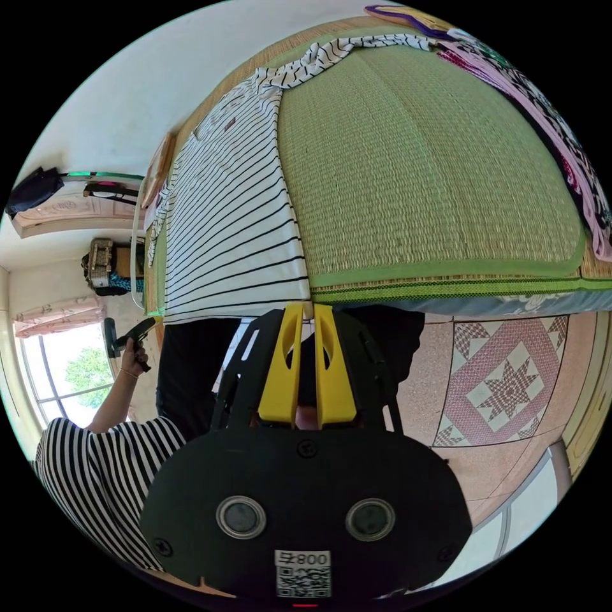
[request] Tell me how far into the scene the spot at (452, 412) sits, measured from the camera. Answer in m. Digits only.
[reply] 0.562
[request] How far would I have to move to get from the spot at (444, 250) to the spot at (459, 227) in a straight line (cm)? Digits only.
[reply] 2.7
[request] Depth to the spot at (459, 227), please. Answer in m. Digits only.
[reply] 0.111
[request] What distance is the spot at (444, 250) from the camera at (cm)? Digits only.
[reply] 12.2
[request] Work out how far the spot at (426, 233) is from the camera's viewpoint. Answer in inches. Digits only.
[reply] 5.1
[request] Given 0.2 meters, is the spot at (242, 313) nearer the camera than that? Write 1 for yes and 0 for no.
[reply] 0
